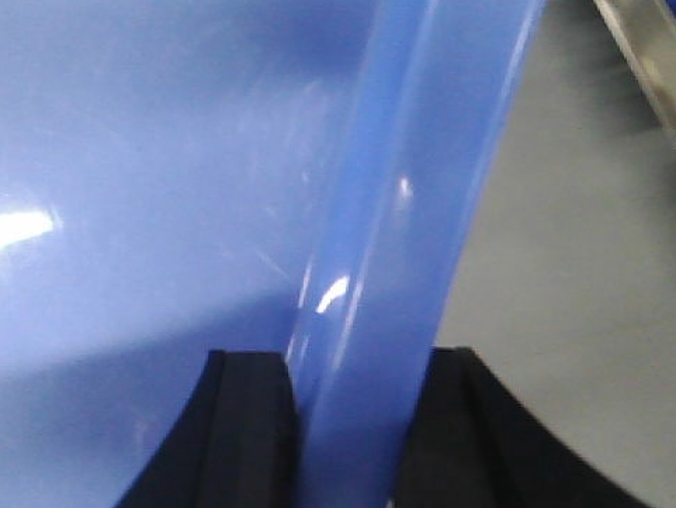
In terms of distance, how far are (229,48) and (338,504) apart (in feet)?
0.32

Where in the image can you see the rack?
[673,62]

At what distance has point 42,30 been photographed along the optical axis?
0.491 feet

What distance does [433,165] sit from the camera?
0.09 meters

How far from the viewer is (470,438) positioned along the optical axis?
0.297 feet

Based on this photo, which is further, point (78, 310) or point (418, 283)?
point (78, 310)

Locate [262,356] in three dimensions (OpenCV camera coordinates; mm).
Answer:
(-12, 16, 108)

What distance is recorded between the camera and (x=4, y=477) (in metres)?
0.15

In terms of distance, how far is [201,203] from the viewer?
6.00 inches

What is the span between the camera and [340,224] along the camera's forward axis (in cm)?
13.2

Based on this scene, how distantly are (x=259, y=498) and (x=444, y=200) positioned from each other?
0.144 ft

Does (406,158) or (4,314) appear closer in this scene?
(406,158)

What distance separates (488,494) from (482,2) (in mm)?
60

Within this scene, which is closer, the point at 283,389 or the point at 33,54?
the point at 283,389

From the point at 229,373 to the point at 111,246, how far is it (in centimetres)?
6.0

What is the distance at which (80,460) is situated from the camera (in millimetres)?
156

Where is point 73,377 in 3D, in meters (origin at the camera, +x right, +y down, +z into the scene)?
(-0.057, 0.026, 0.152)

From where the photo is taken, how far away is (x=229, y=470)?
0.274ft
